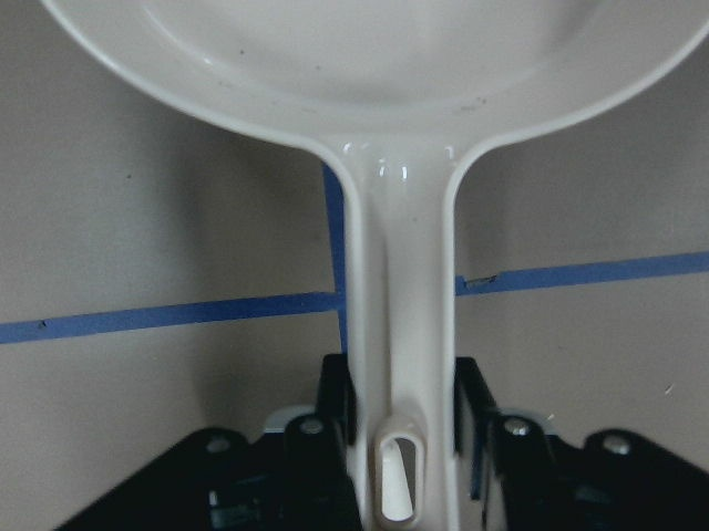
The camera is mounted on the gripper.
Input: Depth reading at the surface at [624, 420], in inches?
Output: Maybe 10.5 in.
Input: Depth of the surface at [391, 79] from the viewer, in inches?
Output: About 7.9 in from the camera.
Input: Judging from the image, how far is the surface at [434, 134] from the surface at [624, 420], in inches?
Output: About 7.8 in.
